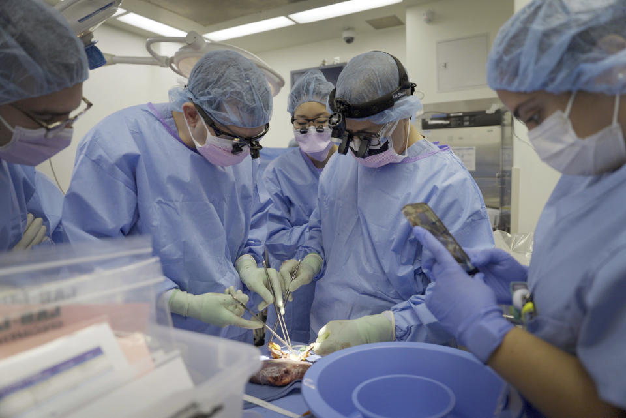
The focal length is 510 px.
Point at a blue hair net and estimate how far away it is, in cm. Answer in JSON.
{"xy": [227, 90], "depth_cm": 107.6}
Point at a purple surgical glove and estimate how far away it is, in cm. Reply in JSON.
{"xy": [462, 300], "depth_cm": 73.6}
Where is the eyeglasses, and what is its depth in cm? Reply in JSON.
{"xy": [59, 124], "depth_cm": 88.2}
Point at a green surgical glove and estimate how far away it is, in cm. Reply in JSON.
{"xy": [212, 308], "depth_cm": 103.1}
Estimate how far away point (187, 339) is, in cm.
62.8
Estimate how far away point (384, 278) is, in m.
1.145
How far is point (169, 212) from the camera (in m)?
1.087
